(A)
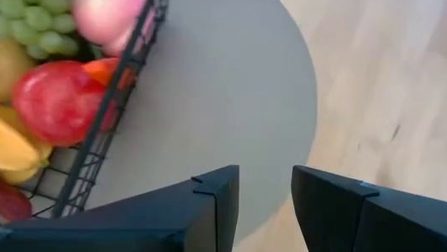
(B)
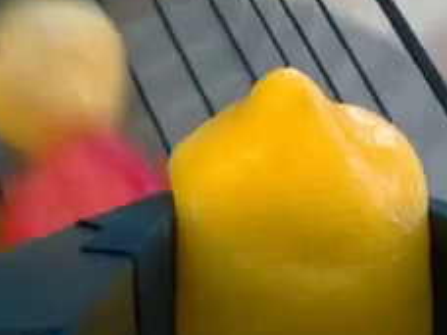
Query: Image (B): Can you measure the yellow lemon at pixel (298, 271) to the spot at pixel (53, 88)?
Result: 0.22 m
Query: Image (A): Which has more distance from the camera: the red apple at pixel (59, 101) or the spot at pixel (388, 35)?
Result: The spot at pixel (388, 35)
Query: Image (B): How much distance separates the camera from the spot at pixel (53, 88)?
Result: 0.28 m
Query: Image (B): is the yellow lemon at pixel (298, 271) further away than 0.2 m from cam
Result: No
